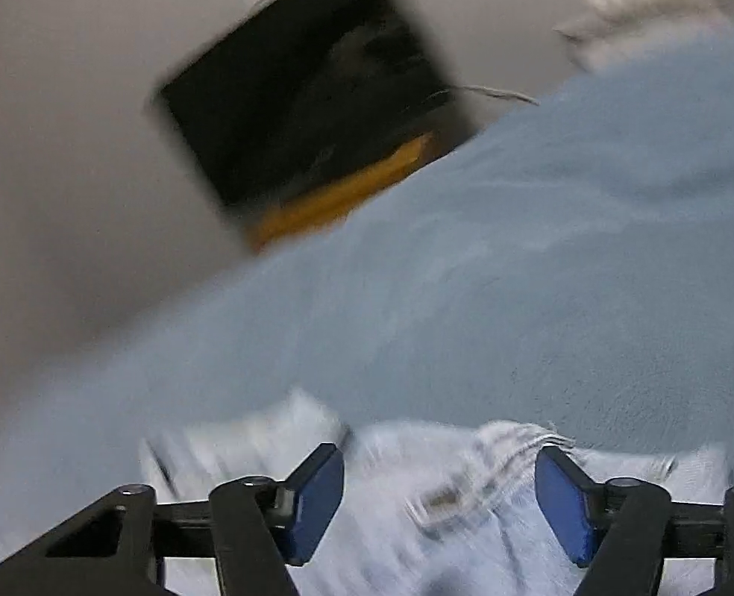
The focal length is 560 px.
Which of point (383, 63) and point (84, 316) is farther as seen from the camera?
point (84, 316)

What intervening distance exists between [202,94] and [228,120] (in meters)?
0.132

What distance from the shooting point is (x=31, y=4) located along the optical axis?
1.782m

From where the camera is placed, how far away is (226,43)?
1618 mm

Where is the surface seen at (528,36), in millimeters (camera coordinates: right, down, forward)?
(476, -819, 1547)

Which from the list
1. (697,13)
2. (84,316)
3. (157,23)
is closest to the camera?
(697,13)

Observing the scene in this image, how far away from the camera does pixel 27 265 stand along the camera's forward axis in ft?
7.267

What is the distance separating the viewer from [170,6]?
1.721m

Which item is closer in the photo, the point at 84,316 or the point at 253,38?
the point at 253,38

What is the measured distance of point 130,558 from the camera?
0.225 ft

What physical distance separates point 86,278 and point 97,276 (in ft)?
0.225

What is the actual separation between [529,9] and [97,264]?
195.6 centimetres

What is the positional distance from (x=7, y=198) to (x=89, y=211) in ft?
1.771

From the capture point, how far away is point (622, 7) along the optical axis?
1.383 metres

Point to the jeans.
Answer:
(456, 520)

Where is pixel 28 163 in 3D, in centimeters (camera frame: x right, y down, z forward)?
(-151.5, -59.9, 209.5)

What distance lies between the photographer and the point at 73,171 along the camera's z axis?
2066mm

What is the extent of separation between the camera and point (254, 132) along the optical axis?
1733 mm
